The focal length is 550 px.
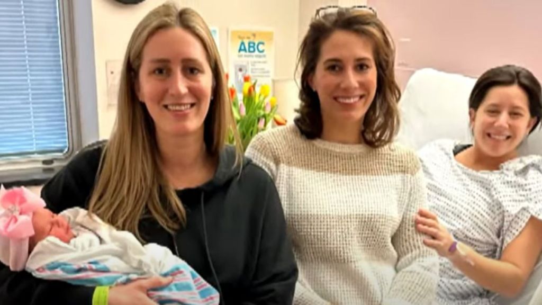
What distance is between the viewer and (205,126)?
1.35 metres

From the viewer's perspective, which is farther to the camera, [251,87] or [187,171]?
[251,87]

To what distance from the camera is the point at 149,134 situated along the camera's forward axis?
52.0 inches

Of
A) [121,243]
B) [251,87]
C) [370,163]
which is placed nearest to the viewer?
[121,243]

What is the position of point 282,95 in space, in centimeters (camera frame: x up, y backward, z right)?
(26, -250, 5)

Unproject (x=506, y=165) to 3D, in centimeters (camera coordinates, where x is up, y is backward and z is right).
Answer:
(-4, -158, 68)

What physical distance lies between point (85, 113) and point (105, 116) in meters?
0.15

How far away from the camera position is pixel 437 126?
6.22ft

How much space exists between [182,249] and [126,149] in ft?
0.87

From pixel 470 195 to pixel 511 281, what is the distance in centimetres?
26

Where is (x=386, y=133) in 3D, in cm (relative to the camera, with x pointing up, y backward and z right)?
(5, -146, 31)

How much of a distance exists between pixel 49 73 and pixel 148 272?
1.47 m

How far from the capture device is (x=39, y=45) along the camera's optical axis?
228cm

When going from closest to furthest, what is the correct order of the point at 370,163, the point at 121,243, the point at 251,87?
the point at 121,243 < the point at 370,163 < the point at 251,87

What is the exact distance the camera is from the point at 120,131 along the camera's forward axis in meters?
1.28

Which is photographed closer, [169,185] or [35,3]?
[169,185]

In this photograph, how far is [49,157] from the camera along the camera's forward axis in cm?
236

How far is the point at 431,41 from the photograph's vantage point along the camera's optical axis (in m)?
2.20

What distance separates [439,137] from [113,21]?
130 centimetres

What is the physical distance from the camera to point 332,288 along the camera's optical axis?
1.36 metres

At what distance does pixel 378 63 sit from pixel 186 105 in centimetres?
51

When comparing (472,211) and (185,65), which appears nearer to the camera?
(185,65)

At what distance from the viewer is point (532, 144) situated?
165 cm
